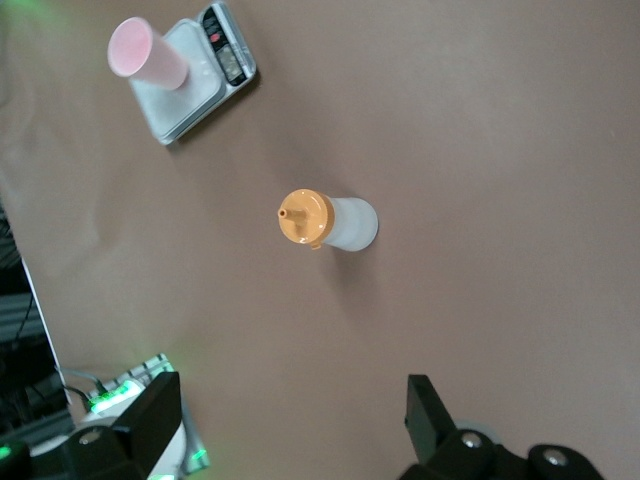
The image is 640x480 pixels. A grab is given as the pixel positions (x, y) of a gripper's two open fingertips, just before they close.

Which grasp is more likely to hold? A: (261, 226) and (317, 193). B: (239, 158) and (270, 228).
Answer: A

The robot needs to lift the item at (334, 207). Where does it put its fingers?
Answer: [[286, 191], [304, 246]]

